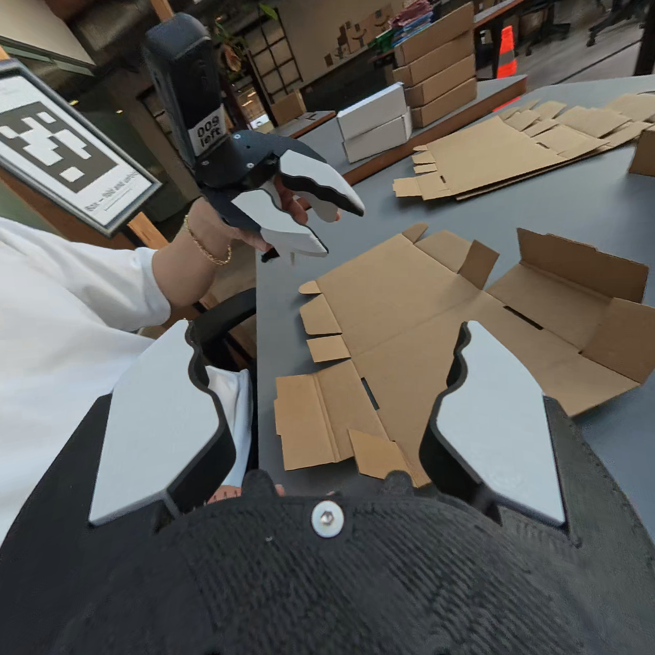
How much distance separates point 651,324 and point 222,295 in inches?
101.26

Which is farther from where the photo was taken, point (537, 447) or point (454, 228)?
point (454, 228)

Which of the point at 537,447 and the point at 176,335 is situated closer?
the point at 537,447

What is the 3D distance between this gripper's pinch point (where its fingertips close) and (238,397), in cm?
26.8

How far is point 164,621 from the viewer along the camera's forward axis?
0.039 metres

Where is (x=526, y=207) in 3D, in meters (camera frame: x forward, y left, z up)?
(0.348, -0.252, 0.152)

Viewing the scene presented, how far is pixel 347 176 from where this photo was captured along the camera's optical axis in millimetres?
694

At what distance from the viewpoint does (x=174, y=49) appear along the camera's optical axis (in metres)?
0.170

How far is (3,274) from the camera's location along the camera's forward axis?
0.259m

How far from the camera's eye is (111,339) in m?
0.312

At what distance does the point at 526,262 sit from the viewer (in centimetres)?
26.0

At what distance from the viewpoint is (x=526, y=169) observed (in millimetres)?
396

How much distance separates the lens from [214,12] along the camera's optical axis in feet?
14.038

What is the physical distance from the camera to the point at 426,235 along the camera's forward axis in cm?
39.7

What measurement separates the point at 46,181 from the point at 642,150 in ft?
2.914

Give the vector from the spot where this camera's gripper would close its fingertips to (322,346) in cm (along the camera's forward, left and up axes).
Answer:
(16.1, 0.5, -2.9)

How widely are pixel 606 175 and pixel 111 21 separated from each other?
20.730 feet

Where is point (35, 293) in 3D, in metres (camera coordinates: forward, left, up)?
(0.271, 0.287, 0.033)

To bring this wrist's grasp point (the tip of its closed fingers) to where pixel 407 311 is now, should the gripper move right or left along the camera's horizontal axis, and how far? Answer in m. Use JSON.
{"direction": "right", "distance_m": 0.089}

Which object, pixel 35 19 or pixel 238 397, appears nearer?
pixel 238 397

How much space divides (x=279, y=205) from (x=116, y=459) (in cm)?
25.9

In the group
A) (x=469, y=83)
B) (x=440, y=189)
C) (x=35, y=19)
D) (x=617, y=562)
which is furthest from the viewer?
(x=35, y=19)

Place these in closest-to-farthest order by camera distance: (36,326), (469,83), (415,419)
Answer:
(415,419) < (36,326) < (469,83)

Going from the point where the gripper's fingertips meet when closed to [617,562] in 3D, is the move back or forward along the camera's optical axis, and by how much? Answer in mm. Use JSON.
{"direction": "back", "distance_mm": 97}

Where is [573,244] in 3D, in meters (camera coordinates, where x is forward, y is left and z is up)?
(0.203, -0.181, 0.061)

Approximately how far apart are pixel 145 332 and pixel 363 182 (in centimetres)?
70.0

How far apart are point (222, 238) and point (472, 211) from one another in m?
0.345
